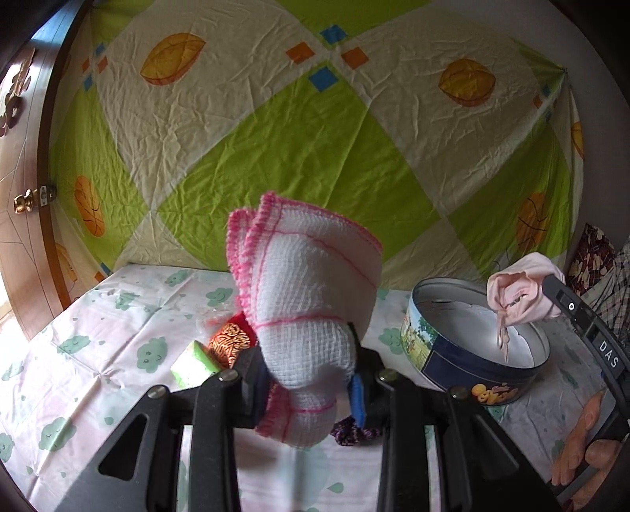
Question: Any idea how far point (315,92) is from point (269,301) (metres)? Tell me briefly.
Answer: 0.368 metres or so.

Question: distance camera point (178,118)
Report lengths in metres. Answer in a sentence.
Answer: I'd say 0.321 metres.

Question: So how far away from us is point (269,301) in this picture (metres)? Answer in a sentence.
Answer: I'd estimate 0.092 metres.

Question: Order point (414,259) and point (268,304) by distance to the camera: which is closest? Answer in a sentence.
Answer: That's point (268,304).

